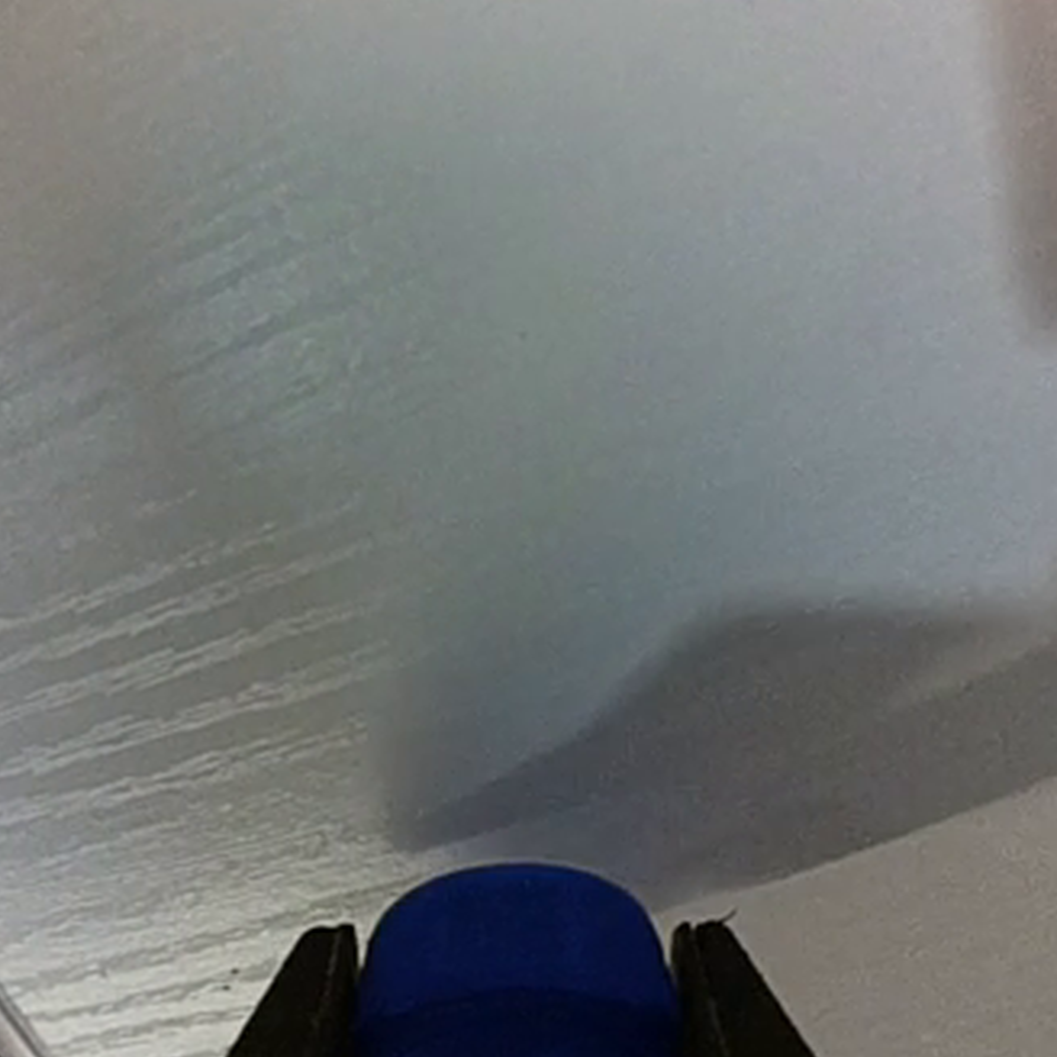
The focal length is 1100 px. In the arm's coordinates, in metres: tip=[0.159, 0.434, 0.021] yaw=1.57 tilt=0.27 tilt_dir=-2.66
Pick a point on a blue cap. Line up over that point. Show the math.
Blue cap: at (513, 1029)
Spot straight below the gripper: (514, 978)
Offset right in the image ≈ 0.001 m
Offset up in the image ≈ 0.007 m (measured in the arm's xy plane; from this camera angle, the point appears below the landing spot)
Image right, in the arm's axes = (cos(yaw), sin(yaw)) = (cos(1.57), sin(1.57)) = (0.001, 1.000)
Image up, in the arm's axes = (-sin(yaw), cos(yaw)) = (-1.000, 0.001)
Move = offset right · image right + offset up · image up = 0.001 · (0.001, 1.000) + 0.007 · (-1.000, 0.001) = (-0.007, 0.001) m
New position = tip + move = (0.159, 0.434) + (-0.007, 0.001) = (0.152, 0.435) m
Distance to move = √((-0.007)² + 0.001²) = 0.007 m
Lined up before moving (within 0.02 m)? 0.007 < 0.02, so yes
